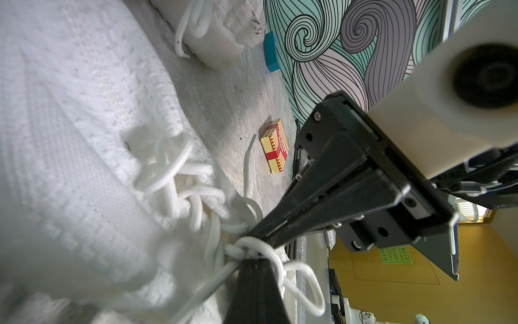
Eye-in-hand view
Query: Vertically, in the tool's frame, how far is it from the tool tip's line to the small blue block (millimeters)? No need to be exact. Reply in plain English.
Result: That's 112 millimetres up, gripper frame.
Query: Along the direction of approach, how far does the small blue block lie ahead of the tips (millimeters)? No need to be exact. Reply in plain English.
Result: About 417 millimetres along the axis.
Query: How far to the side of the end effector does the small blue block lie (millimeters)? No need to be exact. Reply in plain English.
Result: Estimate: 35 millimetres right.
